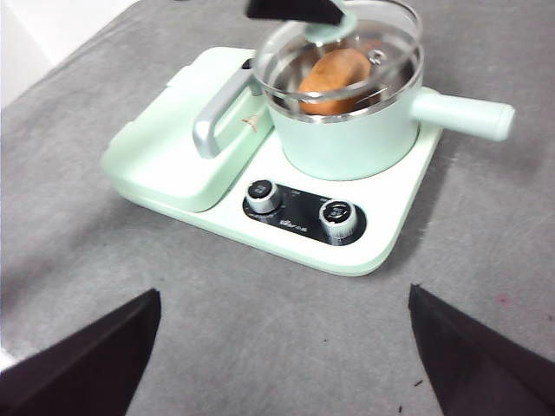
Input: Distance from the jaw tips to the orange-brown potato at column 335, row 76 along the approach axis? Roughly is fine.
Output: About 0.29 m.
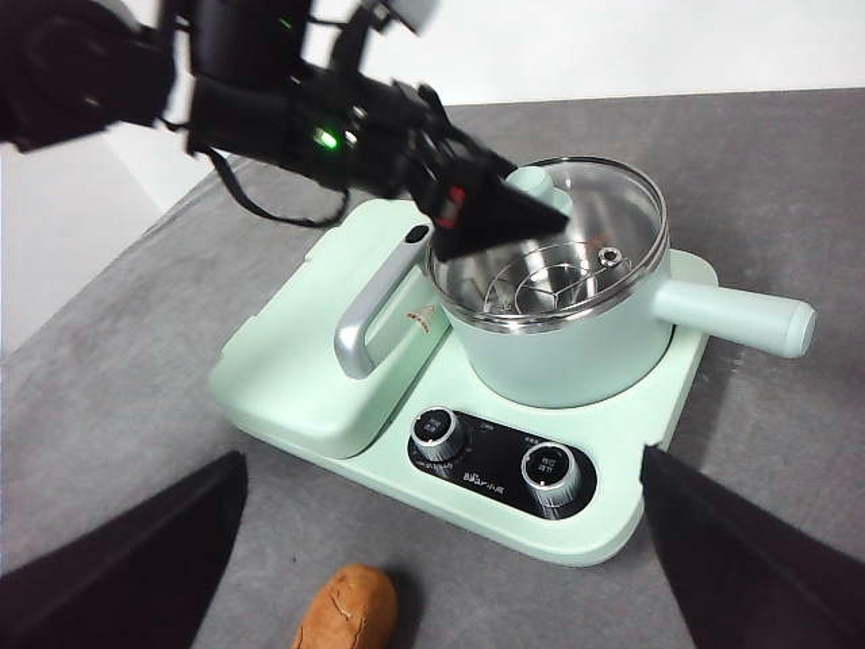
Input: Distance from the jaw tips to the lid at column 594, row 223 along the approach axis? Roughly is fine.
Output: About 0.29 m.
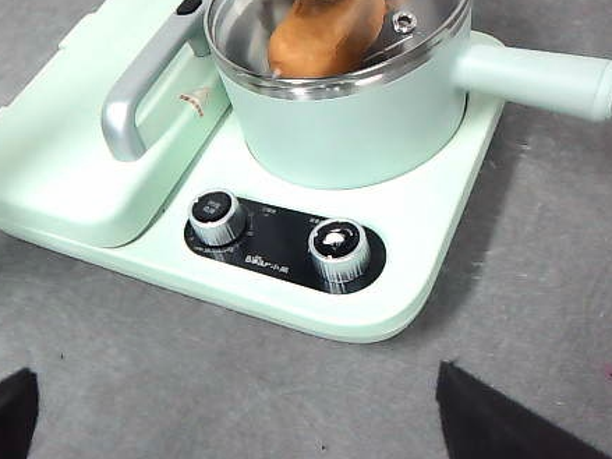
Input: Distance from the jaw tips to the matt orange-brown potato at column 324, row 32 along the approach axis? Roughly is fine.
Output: About 0.29 m.
